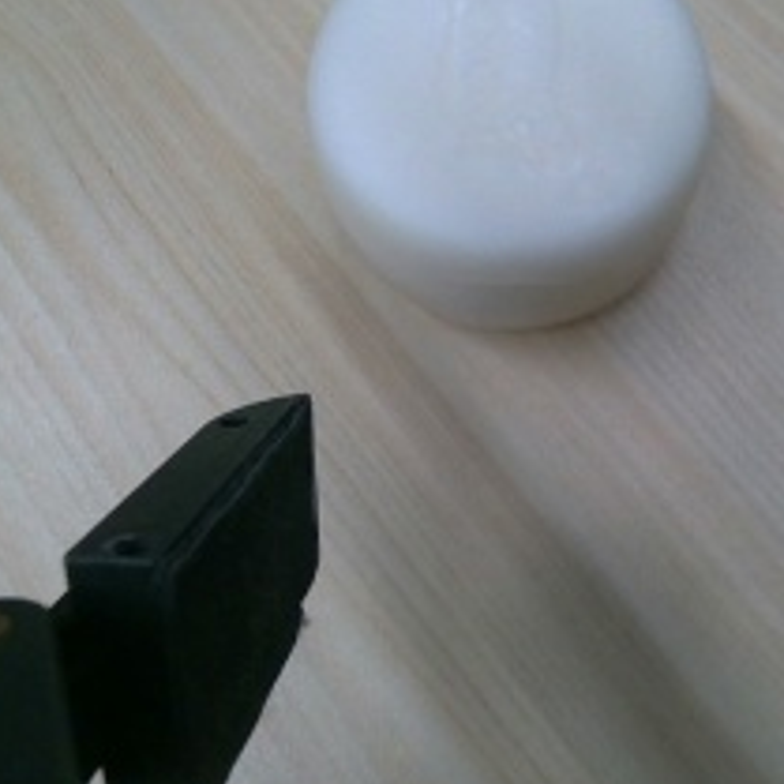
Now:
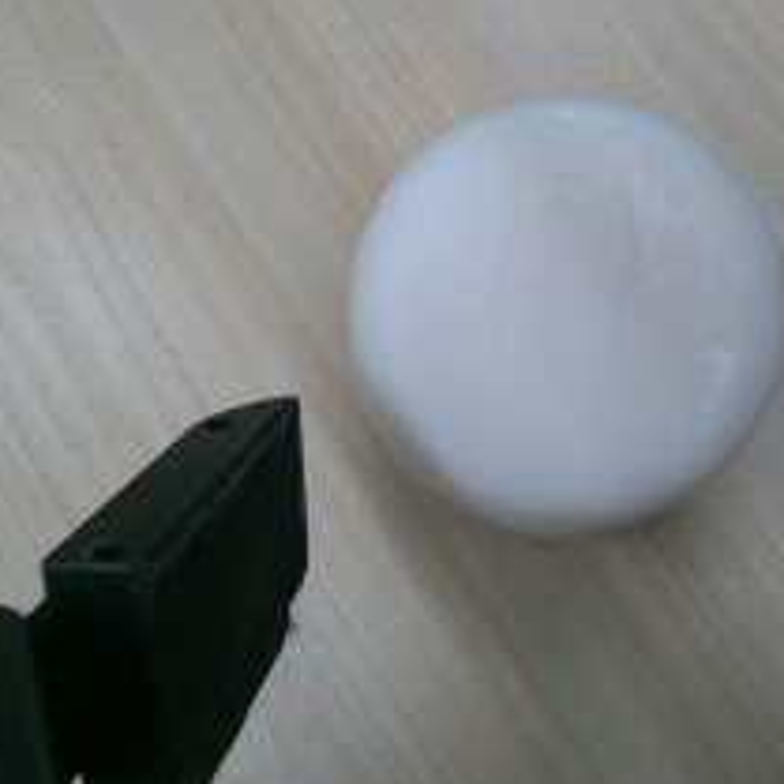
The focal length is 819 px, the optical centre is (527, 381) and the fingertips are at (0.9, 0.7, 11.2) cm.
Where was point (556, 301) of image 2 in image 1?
[492, 74]
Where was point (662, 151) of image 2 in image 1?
out of view
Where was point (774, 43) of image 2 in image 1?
out of view
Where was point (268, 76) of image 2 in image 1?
out of view
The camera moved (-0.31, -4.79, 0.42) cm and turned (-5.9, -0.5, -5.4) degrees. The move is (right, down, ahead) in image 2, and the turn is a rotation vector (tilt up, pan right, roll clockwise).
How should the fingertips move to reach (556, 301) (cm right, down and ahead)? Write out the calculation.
Same point in image 1: (492, 74)
Lens distortion: small
Corrected for the turn = (492, 74) rotated by (5.9, 0.5, 5.4) degrees = (532, -28)
Shift in y = -28 − 301 = -329 px
Pixels from centre = -28 − 381 = -409 px
Depth = (focal length × move down − pixels from centre × move ahead) / shift = (819 × (-4.79) − (-409) × 0.42) / (-329) = (-3923.01 − (-171.78)) / (-329) = -3751.23 / (-329) = 11.4 cm
Right of the camera = (x − centre x) × depth / focal length = (556 − 527) × 11.4 / 819 = 0.4 cm
Down from the camera = (y − centre y) × depth / focal length = (301 − 381) × 11.4 / 819 = -1.1 cm
Offset = (right, down, depth) − fingertips = (0.4, -1.1, 11.4) − (0.9, 0.7, 11.2) = (-0.5, -1.8, 0.2) cm
If I closed now, would that point be between the fingertips? maybe
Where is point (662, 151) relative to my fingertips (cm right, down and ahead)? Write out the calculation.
Same point in image 1: out of view, so can't triangulate
Estimated depth ≈ 11.7 cm
Right of the camera = (x − centre x) × depth / focal length = (662 − 527) × 11.7 / 819 = 1.9 cm
Down from the camera = (y − centre y) × depth / focal length = (151 − 381) × 11.7 / 819 = -3.3 cm
Offset = (right, down, depth) − fingertips = (1.9, -3.3, 11.7) − (0.9, 0.7, 11.2) = (1.0, -4.0, 0.5) cm
If I closed now, would that point be between the fingertips? no
